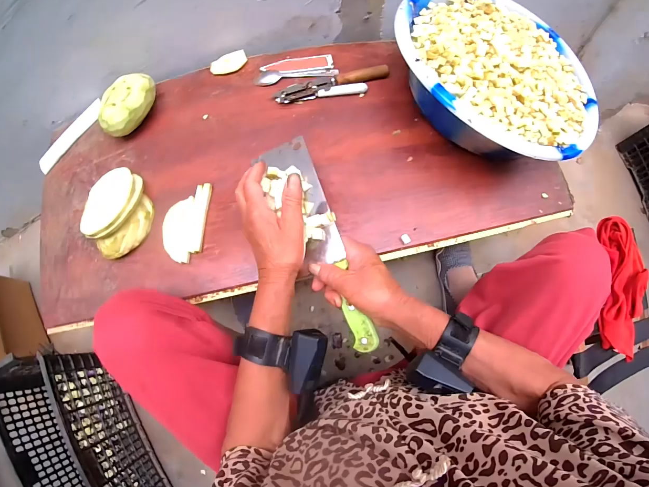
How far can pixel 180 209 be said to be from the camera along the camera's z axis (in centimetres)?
43.4

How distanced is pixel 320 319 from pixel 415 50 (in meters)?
0.556

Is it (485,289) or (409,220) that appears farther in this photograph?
(409,220)

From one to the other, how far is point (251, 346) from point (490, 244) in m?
0.622

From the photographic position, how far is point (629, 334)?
0.385 metres

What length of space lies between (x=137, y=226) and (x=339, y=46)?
1.506ft

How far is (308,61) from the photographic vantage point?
1.600 ft

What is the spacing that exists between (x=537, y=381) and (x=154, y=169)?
0.591 metres

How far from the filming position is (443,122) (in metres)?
0.460

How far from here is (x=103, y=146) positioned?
1.539 ft

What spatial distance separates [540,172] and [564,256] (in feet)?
0.910

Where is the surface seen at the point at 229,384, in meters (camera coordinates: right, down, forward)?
(-0.116, 0.164, 0.345)

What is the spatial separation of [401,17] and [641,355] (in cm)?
76.5

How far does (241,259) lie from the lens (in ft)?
1.438

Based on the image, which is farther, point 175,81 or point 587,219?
point 587,219

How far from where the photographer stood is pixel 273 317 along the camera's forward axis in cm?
33.3

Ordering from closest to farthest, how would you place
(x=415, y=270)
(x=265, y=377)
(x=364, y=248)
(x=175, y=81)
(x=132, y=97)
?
(x=265, y=377), (x=364, y=248), (x=132, y=97), (x=175, y=81), (x=415, y=270)

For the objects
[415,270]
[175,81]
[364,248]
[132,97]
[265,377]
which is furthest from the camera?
[415,270]

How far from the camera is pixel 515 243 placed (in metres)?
0.720

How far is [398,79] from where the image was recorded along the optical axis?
0.500m

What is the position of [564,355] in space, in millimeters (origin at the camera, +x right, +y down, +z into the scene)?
(274, 131, 282)

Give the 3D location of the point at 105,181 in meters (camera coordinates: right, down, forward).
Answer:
(-0.357, -0.099, 0.426)

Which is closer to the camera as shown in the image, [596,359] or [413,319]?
[413,319]
